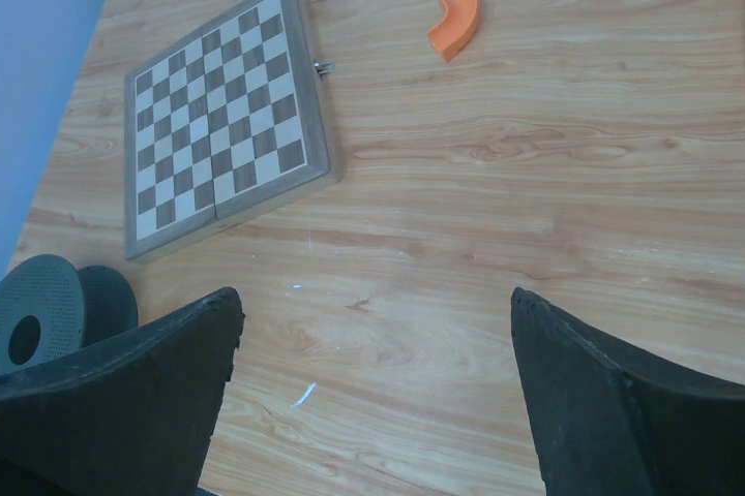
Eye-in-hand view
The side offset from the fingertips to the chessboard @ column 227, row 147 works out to 17.9 centimeters to the left.
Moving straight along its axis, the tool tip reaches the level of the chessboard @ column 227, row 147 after 32.6 centimeters.
